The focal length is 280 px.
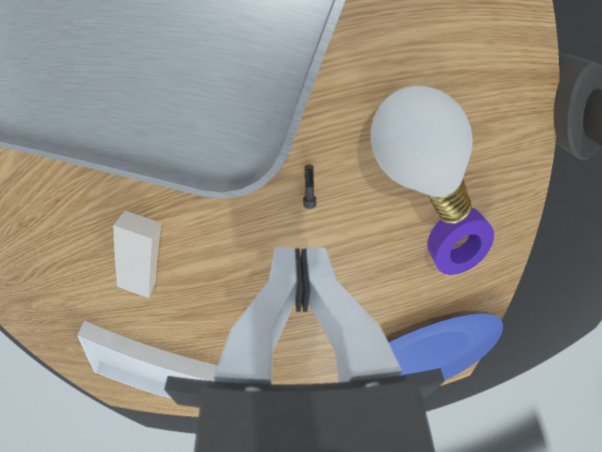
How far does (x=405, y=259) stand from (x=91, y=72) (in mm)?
280

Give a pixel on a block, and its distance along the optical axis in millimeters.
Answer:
[136, 252], 187 millimeters

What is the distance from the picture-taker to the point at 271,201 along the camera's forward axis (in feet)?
0.623

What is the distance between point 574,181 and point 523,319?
1.397 m

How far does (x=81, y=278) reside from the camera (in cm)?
23.3

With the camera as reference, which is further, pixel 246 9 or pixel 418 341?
pixel 418 341

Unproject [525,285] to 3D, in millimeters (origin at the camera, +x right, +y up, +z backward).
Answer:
(1590, -414, -1470)

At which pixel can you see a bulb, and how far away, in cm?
[425, 147], 11.3 cm

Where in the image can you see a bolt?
[309,188]

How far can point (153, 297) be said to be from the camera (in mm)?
249

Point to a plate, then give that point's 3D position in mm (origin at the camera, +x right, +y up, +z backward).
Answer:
(448, 345), at (216, -171, -337)

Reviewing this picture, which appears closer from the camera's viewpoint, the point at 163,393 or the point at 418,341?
the point at 418,341

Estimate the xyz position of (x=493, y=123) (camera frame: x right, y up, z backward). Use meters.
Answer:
(0.141, 0.073, -0.158)

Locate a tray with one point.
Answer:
[134, 368]

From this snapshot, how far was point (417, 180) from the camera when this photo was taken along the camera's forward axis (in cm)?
12.7

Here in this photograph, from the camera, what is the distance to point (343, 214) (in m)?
0.199

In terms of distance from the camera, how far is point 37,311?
0.282 m

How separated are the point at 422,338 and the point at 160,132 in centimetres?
35.9

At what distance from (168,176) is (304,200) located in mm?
91

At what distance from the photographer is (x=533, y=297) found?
5.197 ft

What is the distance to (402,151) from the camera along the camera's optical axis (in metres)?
0.120

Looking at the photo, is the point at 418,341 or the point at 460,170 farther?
the point at 418,341
